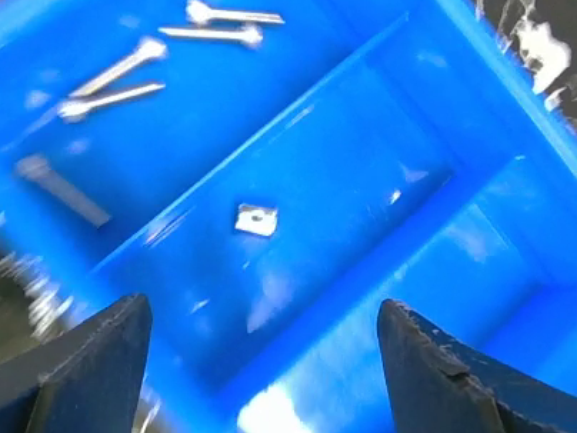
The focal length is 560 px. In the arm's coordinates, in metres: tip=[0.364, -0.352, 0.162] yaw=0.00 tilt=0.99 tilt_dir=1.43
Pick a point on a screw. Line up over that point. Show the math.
Screw: at (200, 13)
Going straight down, the gripper lands at: (212, 309)
Error right in the picture ≈ -0.011 m
Error up in the picture ≈ 0.148 m
Picture right, in the arm's axes = (cos(yaw), sin(yaw)) = (cos(0.00), sin(0.00)) = (1.000, 0.000)
Picture up, in the arm's axes = (-sin(yaw), cos(yaw)) = (0.000, 1.000)
Move = error right × picture right + error up × picture up = -0.011 × (1.000, 0.000) + 0.148 × (0.000, 1.000) = (-0.011, 0.148) m
Goal = tip + move = (0.364, -0.352) + (-0.011, 0.148) = (0.353, -0.204) m
Distance to move = √((-0.011)² + 0.148²) = 0.148 m
Lined up before the move (within 0.02 m)? 0.148 ≥ 0.02, so no
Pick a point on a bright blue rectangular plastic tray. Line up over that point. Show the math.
Bright blue rectangular plastic tray: at (426, 185)
Going straight down, the gripper lands at: (212, 309)
Error right in the picture ≈ 0.116 m
Error up in the picture ≈ 0.069 m
Picture right, in the arm's axes = (cos(yaw), sin(yaw)) = (cos(0.00), sin(0.00)) = (1.000, 0.000)
Picture up, in the arm's axes = (-sin(yaw), cos(yaw)) = (0.000, 1.000)
Move = error right × picture right + error up × picture up = 0.116 × (1.000, 0.000) + 0.069 × (0.000, 1.000) = (0.116, 0.069) m
Goal = tip + move = (0.364, -0.352) + (0.116, 0.069) = (0.480, -0.283) m
Distance to move = √(0.116² + 0.069²) = 0.135 m
Lined up before the move (within 0.02 m)? 0.135 ≥ 0.02, so no
